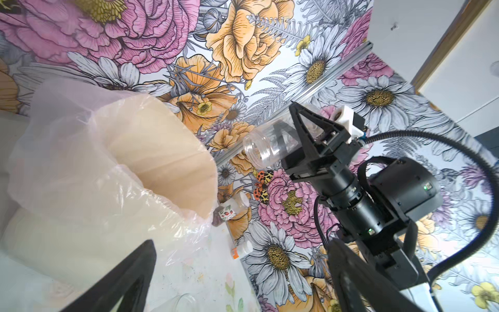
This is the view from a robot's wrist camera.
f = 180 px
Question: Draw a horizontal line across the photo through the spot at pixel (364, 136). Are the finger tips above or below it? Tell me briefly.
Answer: In the photo, the finger tips are below the spot at pixel (364, 136).

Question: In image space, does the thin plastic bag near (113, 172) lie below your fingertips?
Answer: No.

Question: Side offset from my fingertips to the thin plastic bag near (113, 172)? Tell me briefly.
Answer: Roughly 0.138 m left.

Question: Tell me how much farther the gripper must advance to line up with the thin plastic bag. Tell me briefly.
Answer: That'd be 0.093 m.

